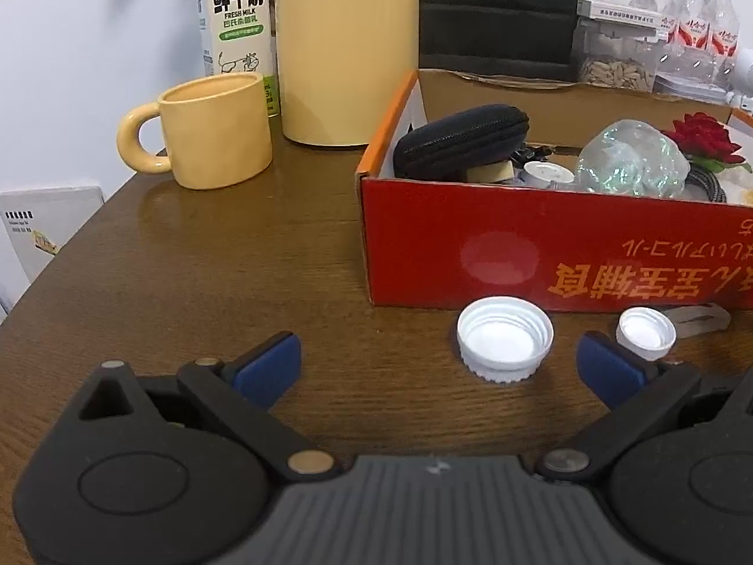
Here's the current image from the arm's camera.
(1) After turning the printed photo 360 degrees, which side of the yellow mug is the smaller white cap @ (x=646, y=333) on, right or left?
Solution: right
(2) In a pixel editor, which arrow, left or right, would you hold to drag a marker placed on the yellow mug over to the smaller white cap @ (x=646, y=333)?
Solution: right
